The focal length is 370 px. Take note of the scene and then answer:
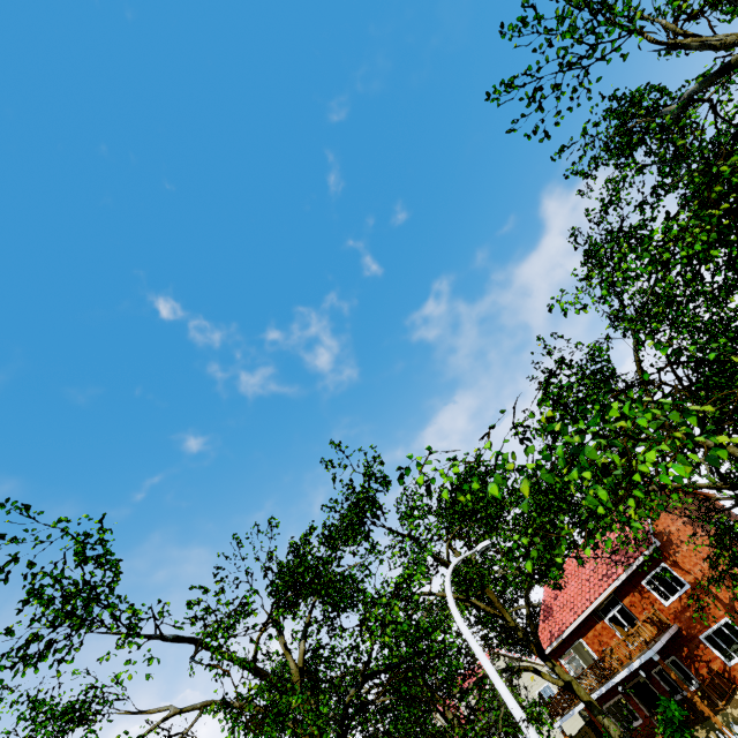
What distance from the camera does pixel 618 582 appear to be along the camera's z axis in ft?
71.1

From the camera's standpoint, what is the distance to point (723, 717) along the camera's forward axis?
1691 centimetres

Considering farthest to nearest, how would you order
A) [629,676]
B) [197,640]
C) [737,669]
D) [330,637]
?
[629,676], [737,669], [330,637], [197,640]

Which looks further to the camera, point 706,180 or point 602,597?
point 602,597

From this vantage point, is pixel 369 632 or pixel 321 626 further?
pixel 321 626

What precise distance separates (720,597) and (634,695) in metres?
8.82

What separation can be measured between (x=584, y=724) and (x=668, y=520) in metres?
18.6

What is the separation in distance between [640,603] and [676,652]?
7.94ft

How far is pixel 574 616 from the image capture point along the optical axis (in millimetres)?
24047

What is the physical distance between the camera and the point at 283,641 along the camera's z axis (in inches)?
574

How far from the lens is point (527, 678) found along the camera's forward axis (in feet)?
107

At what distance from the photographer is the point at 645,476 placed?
4.61 metres

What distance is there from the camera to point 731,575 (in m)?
13.6

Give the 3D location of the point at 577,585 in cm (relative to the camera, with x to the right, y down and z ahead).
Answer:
(1469, 1526, 2605)

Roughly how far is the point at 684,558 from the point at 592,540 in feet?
71.9

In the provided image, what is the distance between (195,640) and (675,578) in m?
25.4

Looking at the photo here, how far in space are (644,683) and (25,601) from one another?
33.3 metres

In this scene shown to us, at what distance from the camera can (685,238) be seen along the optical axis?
6301 mm

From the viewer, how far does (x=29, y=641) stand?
27.4 feet

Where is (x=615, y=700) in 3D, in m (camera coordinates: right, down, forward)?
(15.19, 20.45, 22.77)

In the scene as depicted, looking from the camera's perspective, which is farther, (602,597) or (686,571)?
(602,597)

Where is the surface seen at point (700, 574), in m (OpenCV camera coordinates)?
(17.46, 10.84, 19.44)

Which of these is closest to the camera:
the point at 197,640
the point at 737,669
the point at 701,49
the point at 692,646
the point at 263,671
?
the point at 701,49
